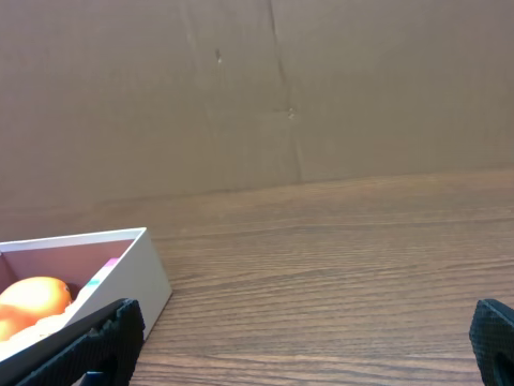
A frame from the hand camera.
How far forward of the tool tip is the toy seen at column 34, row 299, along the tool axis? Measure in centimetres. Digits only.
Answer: 20.2
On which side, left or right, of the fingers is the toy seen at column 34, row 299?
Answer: left
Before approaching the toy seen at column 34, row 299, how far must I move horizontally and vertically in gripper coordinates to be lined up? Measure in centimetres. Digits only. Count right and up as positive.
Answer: [-27.7, -17.7]
